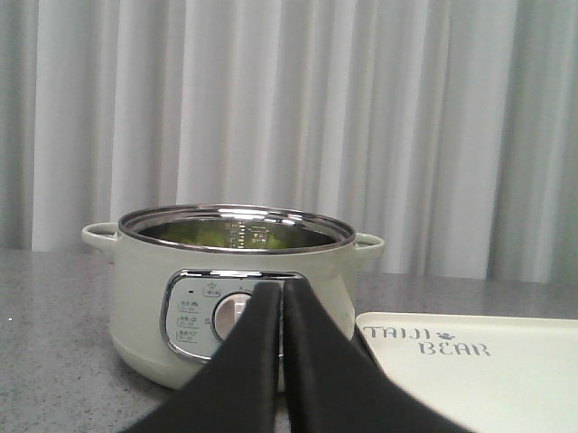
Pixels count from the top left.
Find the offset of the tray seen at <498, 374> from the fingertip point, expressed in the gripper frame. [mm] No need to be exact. 223 right, 258 down, 248 forward
